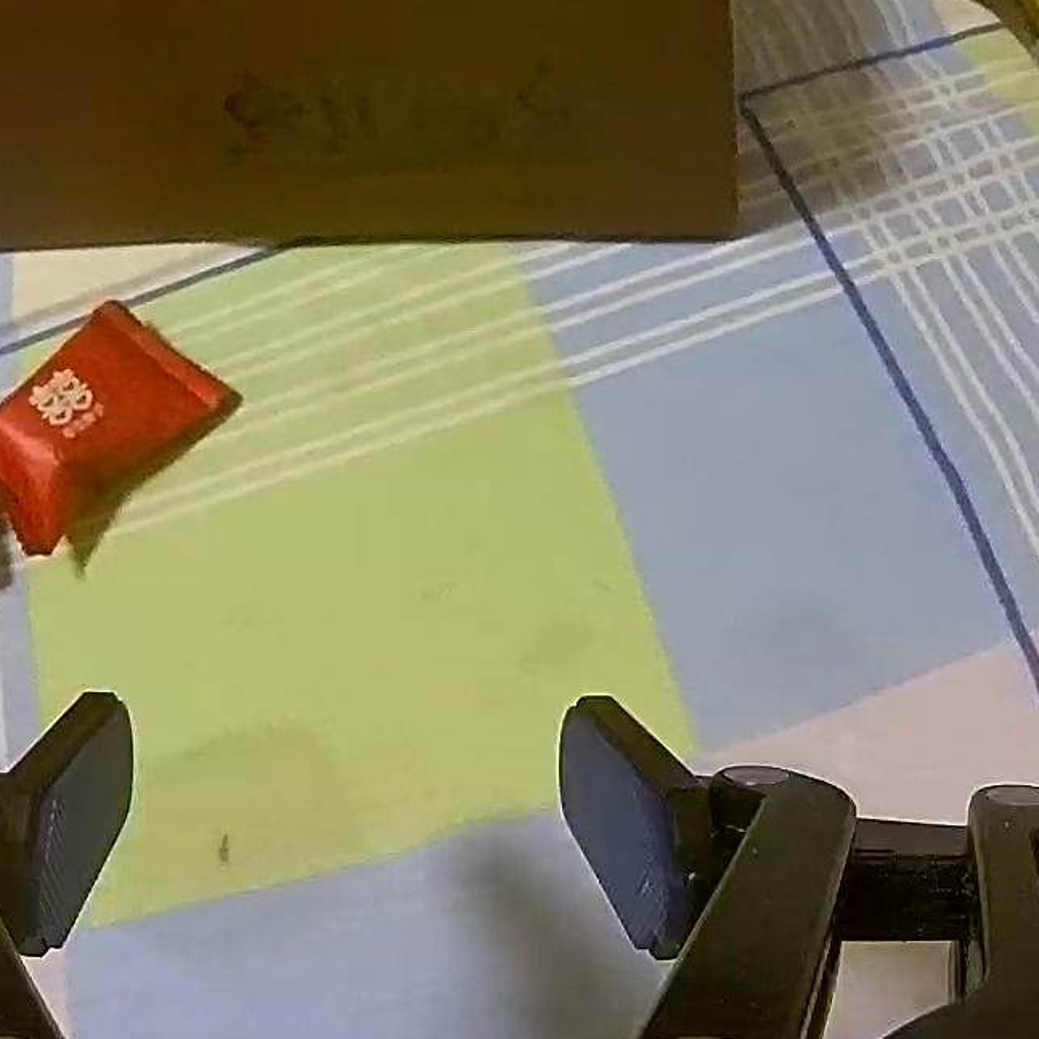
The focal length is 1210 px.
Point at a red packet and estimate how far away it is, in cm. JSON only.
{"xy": [111, 399], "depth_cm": 30.7}
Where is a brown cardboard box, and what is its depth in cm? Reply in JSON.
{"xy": [317, 50], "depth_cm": 26.6}
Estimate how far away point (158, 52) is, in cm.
27.5
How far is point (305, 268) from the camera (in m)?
0.335
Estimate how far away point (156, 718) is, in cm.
27.8
